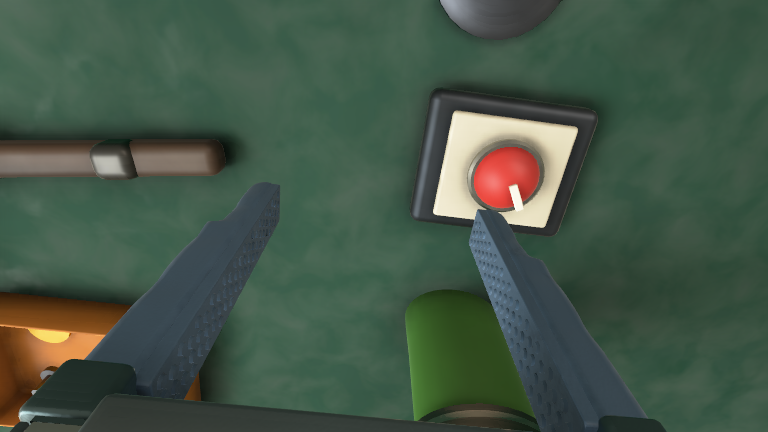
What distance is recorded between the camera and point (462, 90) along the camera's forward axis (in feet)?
0.99

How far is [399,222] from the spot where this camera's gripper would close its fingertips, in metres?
0.19

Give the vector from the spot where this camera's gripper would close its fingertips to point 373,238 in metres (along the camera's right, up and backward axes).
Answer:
(-0.007, -0.021, -0.200)

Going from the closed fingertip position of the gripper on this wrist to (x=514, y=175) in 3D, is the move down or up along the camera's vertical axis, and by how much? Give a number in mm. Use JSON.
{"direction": "up", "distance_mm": 28}

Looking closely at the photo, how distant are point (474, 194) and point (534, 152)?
0.05 meters

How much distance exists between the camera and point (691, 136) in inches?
12.86

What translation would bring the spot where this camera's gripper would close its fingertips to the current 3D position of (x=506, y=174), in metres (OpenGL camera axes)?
(0.090, 0.029, -0.119)

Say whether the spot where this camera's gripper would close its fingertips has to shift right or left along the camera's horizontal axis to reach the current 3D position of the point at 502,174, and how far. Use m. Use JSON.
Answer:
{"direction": "right", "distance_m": 0.088}

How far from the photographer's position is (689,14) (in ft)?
0.95

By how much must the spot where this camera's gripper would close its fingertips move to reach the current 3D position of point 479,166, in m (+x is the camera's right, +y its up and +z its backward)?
(0.073, 0.036, -0.129)

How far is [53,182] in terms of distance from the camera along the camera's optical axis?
345 mm

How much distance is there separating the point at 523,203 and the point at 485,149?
54 millimetres

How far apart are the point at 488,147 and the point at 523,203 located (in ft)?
0.18

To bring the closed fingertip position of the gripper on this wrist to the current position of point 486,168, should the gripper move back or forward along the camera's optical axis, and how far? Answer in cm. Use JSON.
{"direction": "forward", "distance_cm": 12.4}

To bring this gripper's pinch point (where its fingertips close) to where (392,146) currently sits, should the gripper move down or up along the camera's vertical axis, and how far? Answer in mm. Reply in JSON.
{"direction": "up", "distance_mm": 57}

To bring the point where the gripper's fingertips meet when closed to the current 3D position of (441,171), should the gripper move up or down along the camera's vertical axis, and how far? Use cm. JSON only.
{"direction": "up", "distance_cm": 3.4}

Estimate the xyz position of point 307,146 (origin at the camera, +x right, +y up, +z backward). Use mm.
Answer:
(-63, 57, -331)

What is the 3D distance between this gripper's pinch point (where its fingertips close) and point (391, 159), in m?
0.17

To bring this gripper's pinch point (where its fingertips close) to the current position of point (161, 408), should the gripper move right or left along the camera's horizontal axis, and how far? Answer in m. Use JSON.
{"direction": "left", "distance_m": 0.029}

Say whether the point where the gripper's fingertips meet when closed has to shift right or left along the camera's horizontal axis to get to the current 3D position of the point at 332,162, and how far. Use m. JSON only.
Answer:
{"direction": "left", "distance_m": 0.041}
